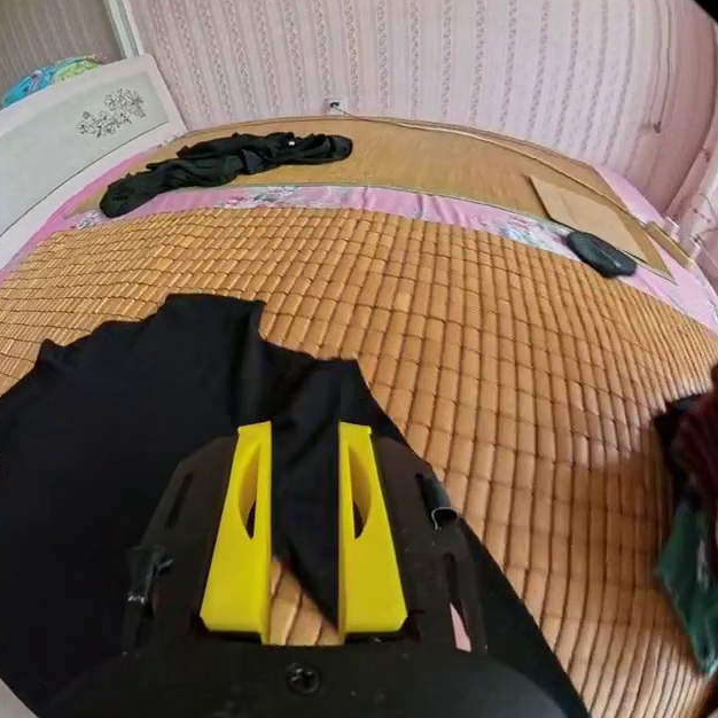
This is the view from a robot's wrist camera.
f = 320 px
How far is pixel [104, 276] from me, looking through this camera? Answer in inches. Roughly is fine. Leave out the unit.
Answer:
19
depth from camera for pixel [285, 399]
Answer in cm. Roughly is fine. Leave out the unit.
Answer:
30
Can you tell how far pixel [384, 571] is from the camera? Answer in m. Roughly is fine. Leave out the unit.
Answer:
0.06
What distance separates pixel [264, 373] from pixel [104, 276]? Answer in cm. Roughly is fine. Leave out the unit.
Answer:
44
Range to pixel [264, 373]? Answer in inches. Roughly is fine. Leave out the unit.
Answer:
13
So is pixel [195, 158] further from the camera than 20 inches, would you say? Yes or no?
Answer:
Yes.
